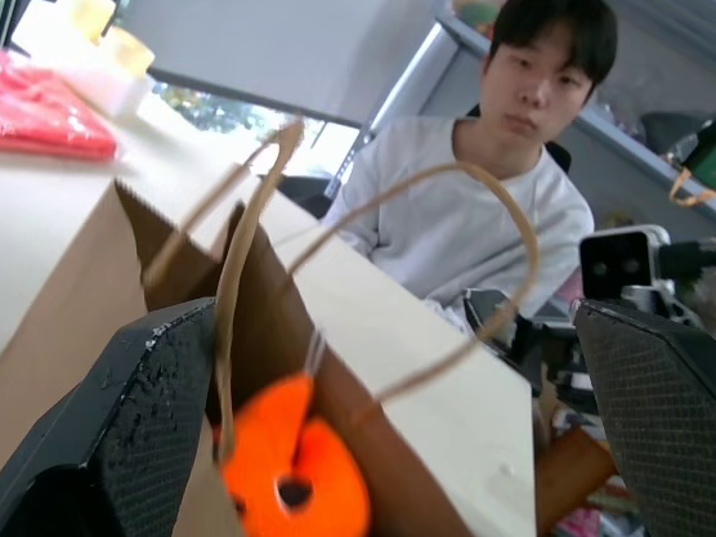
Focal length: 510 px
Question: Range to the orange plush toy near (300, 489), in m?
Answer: 0.195 meters

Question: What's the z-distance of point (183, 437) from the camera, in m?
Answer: 0.081 meters

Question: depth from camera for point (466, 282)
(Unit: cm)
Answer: 94.8 centimeters

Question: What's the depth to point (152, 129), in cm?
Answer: 69.4 centimeters

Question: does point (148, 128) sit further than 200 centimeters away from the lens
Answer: No

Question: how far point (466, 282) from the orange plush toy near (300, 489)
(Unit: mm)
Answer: 787 millimeters

